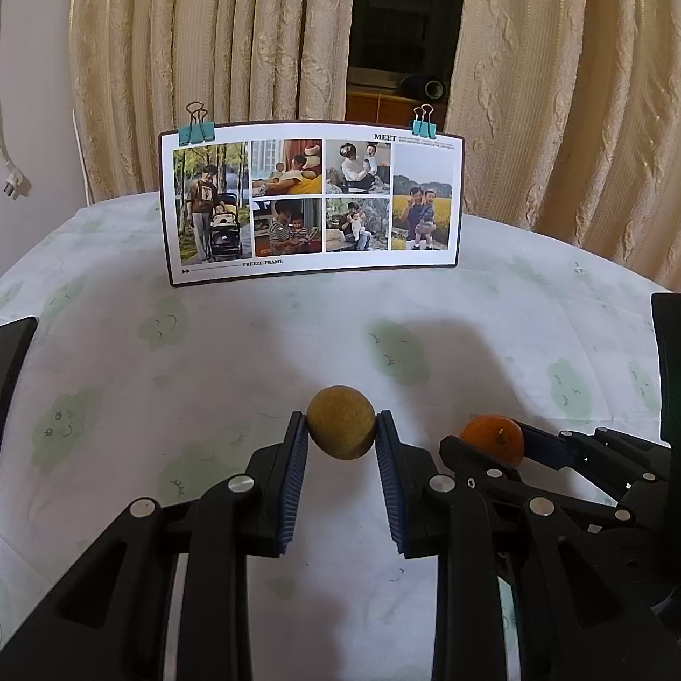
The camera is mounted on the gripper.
The depth at the propped photo booklet at <268, 198> is twenty-seven centimetres.
The z-distance from the camera to the orange at <492, 434> is sixteen centimetres.
The small brown-yellow fruit at <339, 417> has a depth from the camera of eleven centimetres.
